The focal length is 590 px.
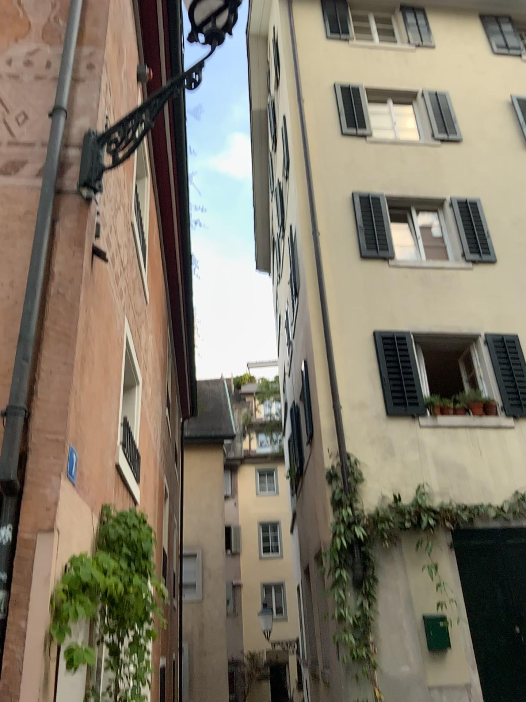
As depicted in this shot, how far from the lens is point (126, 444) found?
407 centimetres

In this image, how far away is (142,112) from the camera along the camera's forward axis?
10.7ft

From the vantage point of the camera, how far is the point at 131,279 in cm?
432

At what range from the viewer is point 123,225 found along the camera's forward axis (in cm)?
414

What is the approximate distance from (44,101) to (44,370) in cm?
189

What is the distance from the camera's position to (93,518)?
3541 millimetres

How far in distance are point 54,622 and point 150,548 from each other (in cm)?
126

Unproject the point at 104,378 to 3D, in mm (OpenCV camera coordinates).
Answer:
(-1070, 196, 3936)

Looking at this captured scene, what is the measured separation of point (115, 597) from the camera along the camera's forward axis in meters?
3.26

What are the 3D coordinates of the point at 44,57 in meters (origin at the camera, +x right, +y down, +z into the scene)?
(-1.42, -1.88, 3.80)

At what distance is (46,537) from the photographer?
2.49 meters

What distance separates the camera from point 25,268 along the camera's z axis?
122 inches

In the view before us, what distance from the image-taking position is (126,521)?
150 inches

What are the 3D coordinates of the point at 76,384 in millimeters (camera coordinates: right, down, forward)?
(-952, 177, 2992)

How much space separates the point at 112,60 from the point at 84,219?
4.33ft
